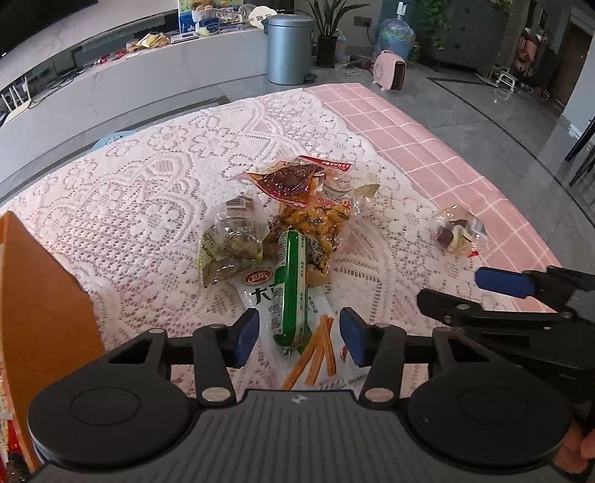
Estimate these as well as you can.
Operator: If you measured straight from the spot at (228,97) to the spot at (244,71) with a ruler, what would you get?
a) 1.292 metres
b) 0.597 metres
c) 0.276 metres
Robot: c
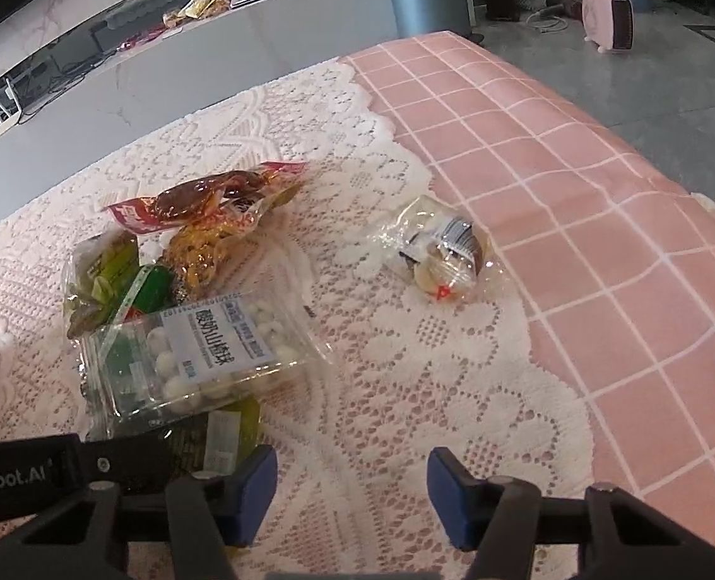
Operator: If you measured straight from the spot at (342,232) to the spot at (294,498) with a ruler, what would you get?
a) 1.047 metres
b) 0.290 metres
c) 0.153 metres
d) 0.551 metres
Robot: c
